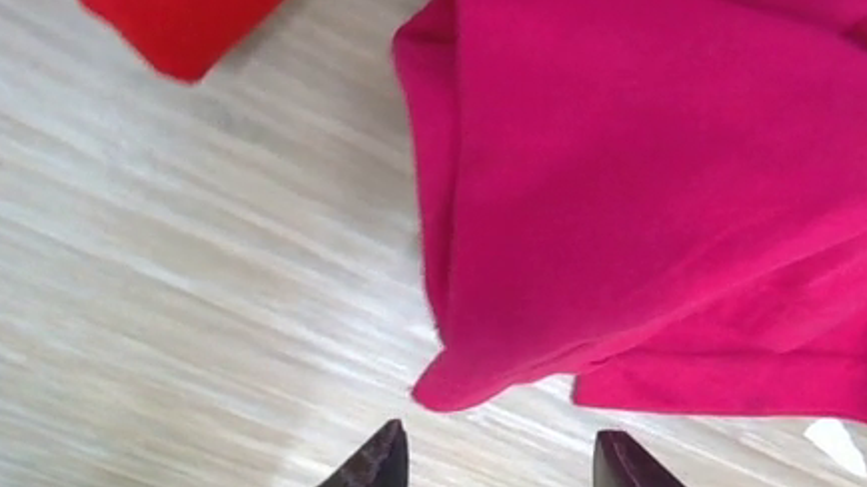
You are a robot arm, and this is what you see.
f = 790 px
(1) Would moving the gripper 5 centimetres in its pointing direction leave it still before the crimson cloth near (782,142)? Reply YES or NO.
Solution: YES
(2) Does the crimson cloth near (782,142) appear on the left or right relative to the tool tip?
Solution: right
